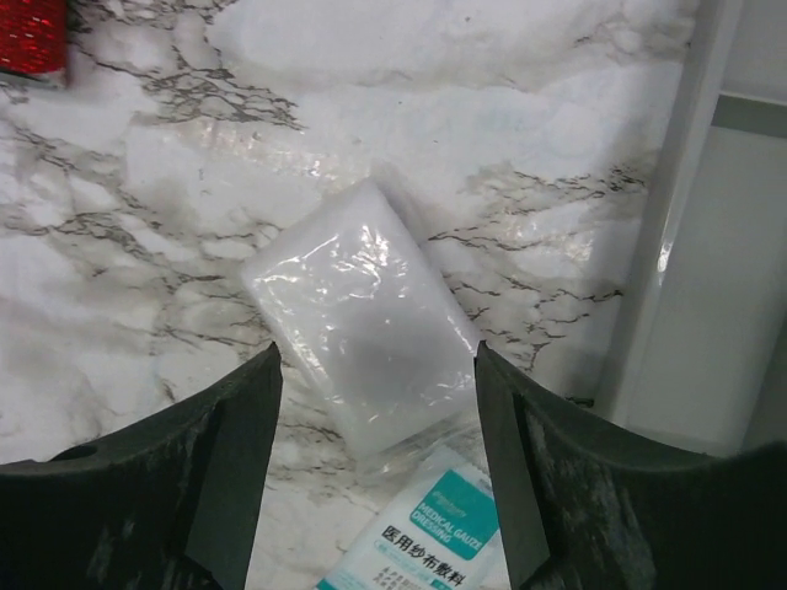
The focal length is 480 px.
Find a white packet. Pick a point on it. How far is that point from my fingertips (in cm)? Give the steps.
Where the fingertips would meet: at (376, 361), depth ≈ 14.9 cm
White packet: at (348, 294), depth ≈ 18.6 cm
Ahead = object depth - fingertip depth = 18.6 - 14.9 = 3.7 cm
Right of the fingertips ≈ -1.2 cm
Down from the fingertips ≈ -2.1 cm
Distance = sqrt(ahead^2 + right^2 + down^2) = sqrt(3.7^2 + (-1.2)^2 + (-2.1)^2) = 4.4 cm
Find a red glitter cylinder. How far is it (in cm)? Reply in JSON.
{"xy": [31, 23], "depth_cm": 17.8}
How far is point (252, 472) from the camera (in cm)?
11.4
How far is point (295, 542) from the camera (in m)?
0.23
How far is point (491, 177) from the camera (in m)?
0.20
